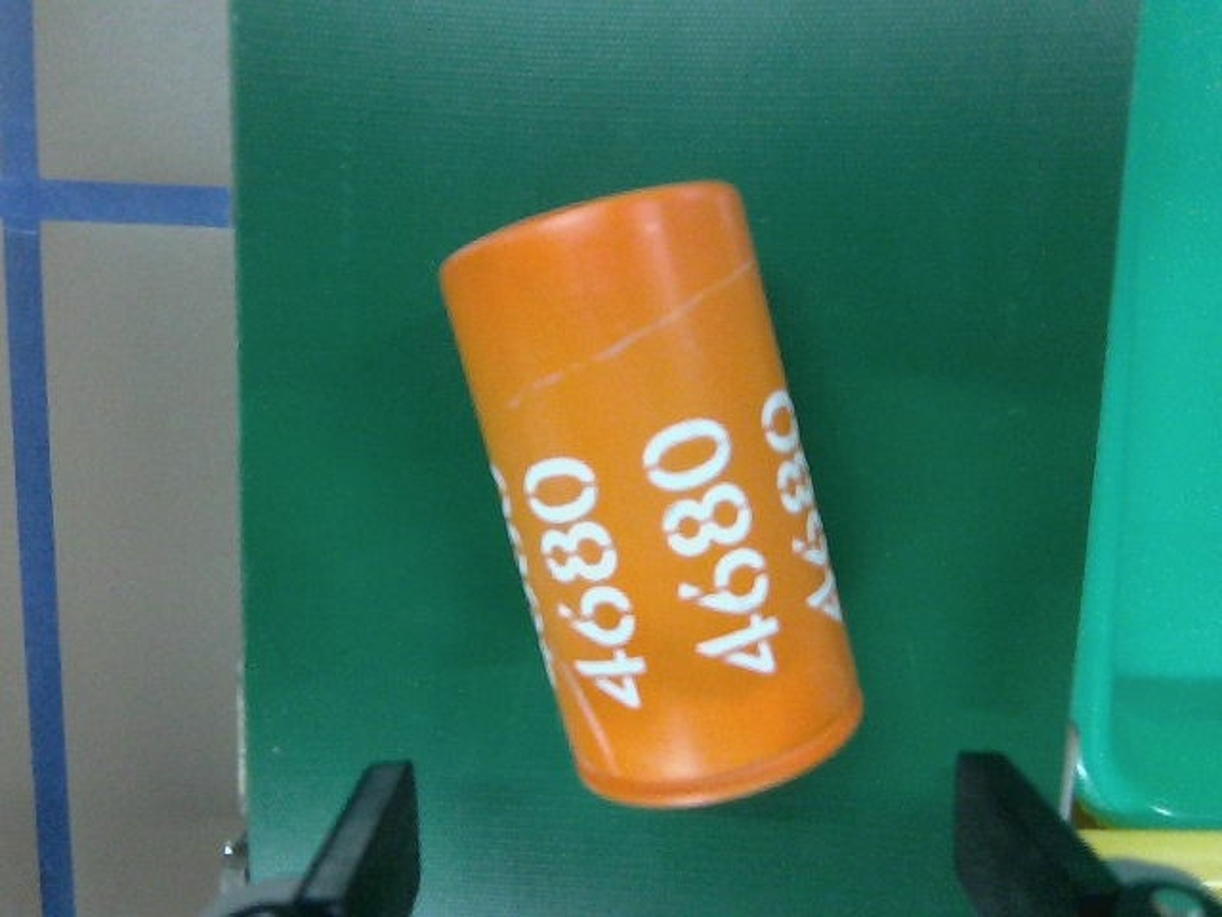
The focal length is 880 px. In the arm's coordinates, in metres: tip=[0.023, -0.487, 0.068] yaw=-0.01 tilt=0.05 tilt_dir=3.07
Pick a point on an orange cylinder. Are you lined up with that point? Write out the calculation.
Orange cylinder: pixel (648, 486)
Where the gripper would land: (681, 777)
Gap right in the picture ~ -0.005 m
Gap up in the picture ~ 0.059 m
Picture right, in the arm's axes = (cos(yaw), sin(yaw)) = (cos(-0.01), sin(-0.01)) = (1.000, -0.010)
Picture up, in the arm's axes = (-sin(yaw), cos(yaw)) = (0.010, 1.000)
Move = gap right * picture right + gap up * picture up = -0.005 * (1.000, -0.010) + 0.059 * (0.010, 1.000) = (-0.004, 0.059) m
Target = tip + move = (0.023, -0.487) + (-0.004, 0.059) = (0.019, -0.428) m
Distance to move = sqrt((-0.004)**2 + 0.059**2) = 0.059 m
Lined up (within 0.02 m)? 0.059 >= 0.02, so no
